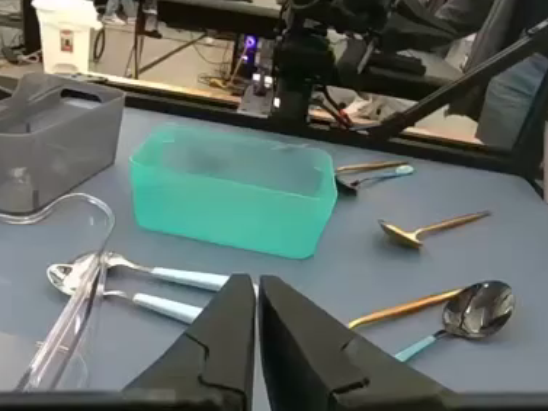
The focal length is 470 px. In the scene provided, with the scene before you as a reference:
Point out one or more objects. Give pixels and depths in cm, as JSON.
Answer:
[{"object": "teal bin", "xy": [231, 196], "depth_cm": 40.3}, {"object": "grey bin", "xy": [21, 143], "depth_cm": 37.6}]

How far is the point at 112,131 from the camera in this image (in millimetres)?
516

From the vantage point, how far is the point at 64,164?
0.442m

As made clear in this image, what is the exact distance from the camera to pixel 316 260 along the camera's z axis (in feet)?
1.417

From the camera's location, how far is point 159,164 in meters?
0.479

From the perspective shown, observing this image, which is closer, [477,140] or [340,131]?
[340,131]

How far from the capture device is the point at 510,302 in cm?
38.4

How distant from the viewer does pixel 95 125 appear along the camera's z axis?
0.478m

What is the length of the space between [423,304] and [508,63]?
1.529 ft

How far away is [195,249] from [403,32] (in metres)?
0.376

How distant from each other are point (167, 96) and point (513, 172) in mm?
559

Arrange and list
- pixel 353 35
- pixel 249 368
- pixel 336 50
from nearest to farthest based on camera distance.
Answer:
pixel 249 368 → pixel 353 35 → pixel 336 50

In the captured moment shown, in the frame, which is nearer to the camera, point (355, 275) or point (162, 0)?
point (355, 275)

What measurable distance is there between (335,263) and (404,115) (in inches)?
15.44

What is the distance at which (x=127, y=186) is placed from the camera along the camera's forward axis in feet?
1.623

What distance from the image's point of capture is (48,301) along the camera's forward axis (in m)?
0.315

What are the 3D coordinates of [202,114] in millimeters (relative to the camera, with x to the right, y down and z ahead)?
(-116, -147, 752)

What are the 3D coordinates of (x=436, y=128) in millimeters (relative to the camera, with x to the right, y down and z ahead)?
(275, -132, 849)
